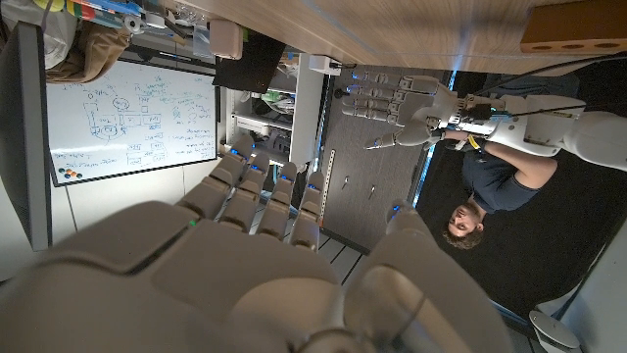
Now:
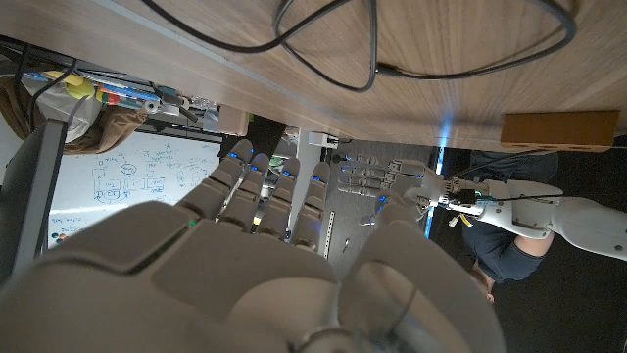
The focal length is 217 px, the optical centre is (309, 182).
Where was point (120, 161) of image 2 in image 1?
[110, 94]
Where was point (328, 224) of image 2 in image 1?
[328, 164]
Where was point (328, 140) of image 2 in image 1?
[331, 65]
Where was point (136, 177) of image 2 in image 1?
[131, 113]
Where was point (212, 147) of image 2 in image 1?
[205, 81]
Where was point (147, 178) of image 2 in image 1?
[142, 114]
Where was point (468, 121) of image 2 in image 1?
[489, 23]
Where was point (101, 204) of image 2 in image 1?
[100, 140]
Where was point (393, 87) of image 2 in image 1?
out of view
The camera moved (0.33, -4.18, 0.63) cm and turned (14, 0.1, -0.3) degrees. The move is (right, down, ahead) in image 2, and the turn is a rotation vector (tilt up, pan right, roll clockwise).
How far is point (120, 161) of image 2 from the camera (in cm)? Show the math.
Match in image 1: (110, 94)
Lens distortion: small, but non-square pixels can throw off triangulation
Depth ≈ 145.0 cm
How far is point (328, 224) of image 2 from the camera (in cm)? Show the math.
Match in image 1: (328, 164)
Lens distortion: small
Corrected for the turn = (328, 164) rotated by (-14, -0.1, 0.3) degrees = (328, 217)
Disparity in y = 217 − 224 = -7 px, too small to triangulate
Depth ≈ 212.5 cm
